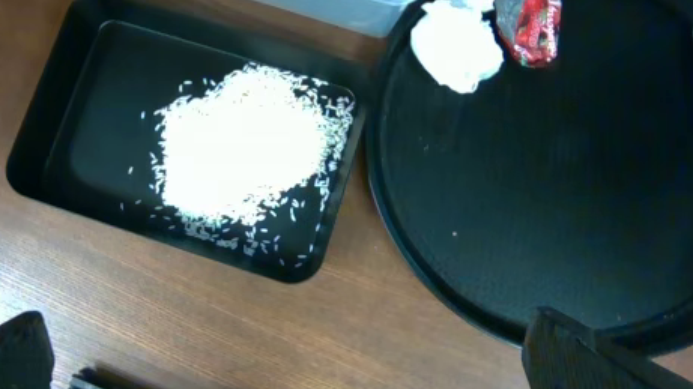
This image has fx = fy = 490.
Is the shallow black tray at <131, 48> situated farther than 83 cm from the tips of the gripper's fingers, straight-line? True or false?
false
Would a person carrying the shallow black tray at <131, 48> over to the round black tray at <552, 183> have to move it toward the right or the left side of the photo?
right
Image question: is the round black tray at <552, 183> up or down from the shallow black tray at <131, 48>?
down
